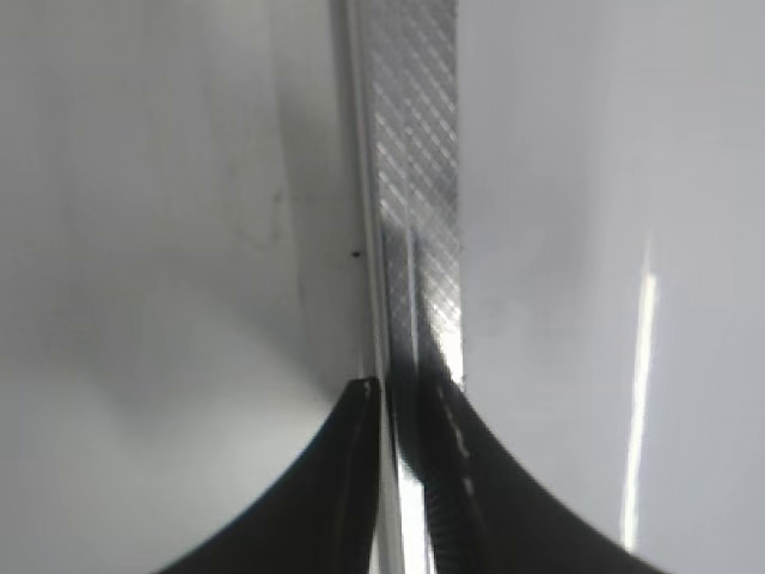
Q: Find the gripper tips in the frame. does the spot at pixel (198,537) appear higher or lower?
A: Lower
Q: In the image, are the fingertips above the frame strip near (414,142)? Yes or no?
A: No
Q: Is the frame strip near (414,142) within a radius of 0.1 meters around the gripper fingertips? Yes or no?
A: Yes
